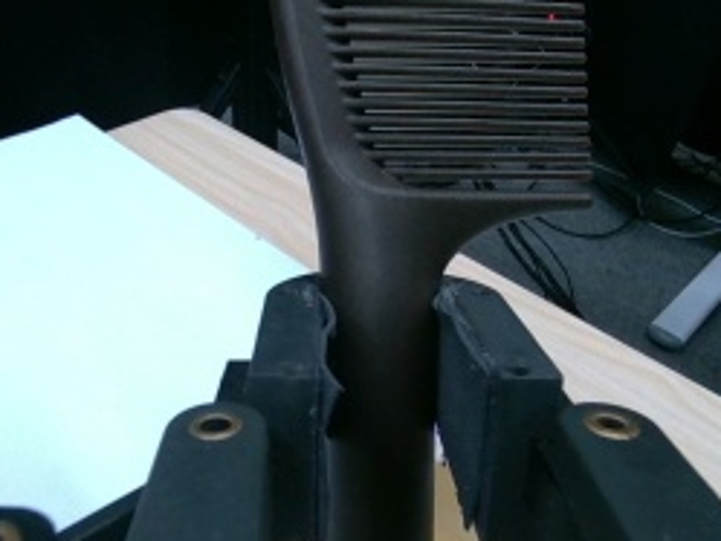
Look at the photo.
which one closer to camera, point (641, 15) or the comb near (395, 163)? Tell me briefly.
Of point (641, 15) and the comb near (395, 163), nearest the camera position is the comb near (395, 163).

